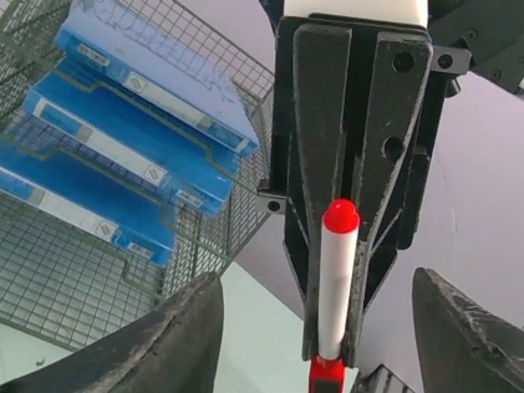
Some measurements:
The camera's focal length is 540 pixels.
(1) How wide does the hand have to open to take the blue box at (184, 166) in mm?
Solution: 45 mm
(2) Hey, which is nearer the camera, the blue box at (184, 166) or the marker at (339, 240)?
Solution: The marker
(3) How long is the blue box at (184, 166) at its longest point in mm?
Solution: 154 mm
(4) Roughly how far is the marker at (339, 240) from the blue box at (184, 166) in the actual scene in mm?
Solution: 291 mm
